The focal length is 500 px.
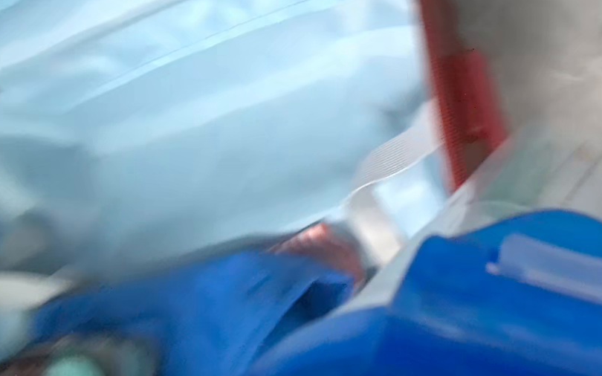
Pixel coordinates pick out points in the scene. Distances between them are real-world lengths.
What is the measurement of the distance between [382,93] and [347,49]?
0.132ft

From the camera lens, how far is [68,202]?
0.526 m

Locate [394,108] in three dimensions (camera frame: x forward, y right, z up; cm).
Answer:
(37.4, 6.9, 5.6)

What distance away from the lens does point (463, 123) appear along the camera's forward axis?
251 millimetres

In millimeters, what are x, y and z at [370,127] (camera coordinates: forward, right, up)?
(386, 53, 43)

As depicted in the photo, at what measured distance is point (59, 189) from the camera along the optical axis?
0.524 m

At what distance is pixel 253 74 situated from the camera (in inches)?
15.76

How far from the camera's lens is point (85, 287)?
0.496 meters

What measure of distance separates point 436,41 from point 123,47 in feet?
0.733

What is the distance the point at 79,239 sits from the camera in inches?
20.55

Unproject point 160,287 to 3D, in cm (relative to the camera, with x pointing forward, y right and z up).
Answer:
(44.1, -9.5, -6.8)

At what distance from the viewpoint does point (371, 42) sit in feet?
1.151

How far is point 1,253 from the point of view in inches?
19.54

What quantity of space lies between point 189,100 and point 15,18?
11.1 cm

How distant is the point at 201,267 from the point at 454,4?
0.268 metres

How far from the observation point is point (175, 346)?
1.355 ft

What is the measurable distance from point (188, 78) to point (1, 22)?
104 mm

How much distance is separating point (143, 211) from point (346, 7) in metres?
0.262

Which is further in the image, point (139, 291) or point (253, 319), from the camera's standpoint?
point (139, 291)
